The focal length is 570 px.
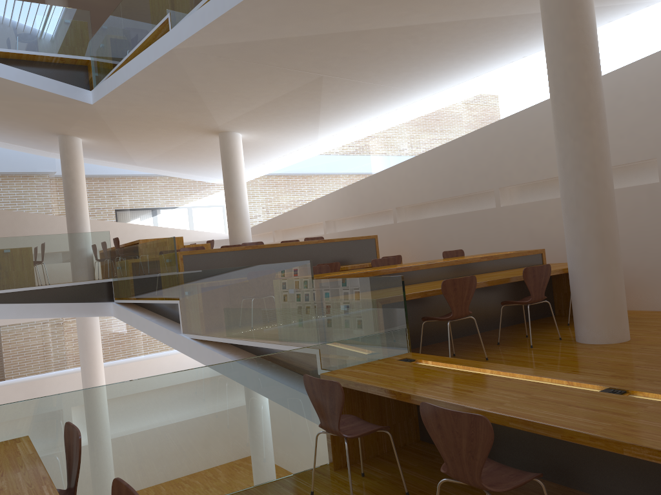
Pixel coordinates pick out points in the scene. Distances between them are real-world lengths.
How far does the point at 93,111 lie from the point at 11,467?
8296 millimetres

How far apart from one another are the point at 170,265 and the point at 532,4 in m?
5.13

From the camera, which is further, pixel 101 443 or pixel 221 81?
pixel 221 81

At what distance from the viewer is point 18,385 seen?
1223cm

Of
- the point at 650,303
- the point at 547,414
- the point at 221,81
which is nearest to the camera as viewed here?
the point at 547,414

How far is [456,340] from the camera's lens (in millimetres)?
5645

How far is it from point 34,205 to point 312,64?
8588 millimetres

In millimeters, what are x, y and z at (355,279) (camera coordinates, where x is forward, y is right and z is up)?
(4454, 198, -249)

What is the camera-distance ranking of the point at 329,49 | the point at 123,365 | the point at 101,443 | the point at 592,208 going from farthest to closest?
the point at 123,365 > the point at 329,49 > the point at 592,208 > the point at 101,443

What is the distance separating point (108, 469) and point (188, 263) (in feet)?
14.3

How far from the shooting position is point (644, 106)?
20.2 ft

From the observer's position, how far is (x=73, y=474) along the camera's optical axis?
251 cm

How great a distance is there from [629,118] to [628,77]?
17.9 inches

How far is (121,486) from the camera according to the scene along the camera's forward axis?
1.83m

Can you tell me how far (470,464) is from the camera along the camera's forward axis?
87.7 inches

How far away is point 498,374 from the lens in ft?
10.5

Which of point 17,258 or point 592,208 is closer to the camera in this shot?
point 592,208

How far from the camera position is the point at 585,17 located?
4.77 metres

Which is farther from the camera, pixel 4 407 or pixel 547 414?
pixel 4 407

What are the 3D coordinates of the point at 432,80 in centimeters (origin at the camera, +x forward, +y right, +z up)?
(808, 144, 236)

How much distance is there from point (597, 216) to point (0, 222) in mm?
11935

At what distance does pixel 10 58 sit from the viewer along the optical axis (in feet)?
29.0

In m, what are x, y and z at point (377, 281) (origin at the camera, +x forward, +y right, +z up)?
(4.25, 0.35, -0.26)
